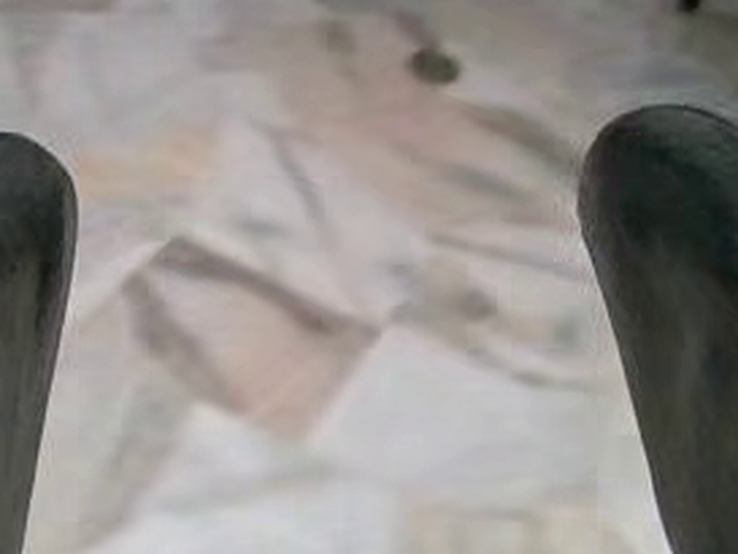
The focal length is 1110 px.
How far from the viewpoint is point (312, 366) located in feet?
4.232

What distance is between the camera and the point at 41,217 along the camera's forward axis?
8.9 cm

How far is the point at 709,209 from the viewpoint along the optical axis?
8.9 cm

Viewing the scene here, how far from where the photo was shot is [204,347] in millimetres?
1274

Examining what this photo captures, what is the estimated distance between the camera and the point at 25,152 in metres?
0.095
